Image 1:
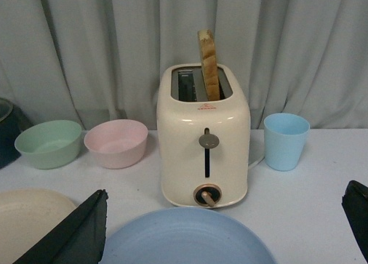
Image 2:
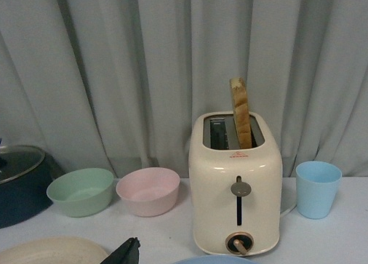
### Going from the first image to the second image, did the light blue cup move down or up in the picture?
Down.

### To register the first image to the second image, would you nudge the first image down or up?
Down.

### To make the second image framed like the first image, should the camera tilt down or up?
Down.

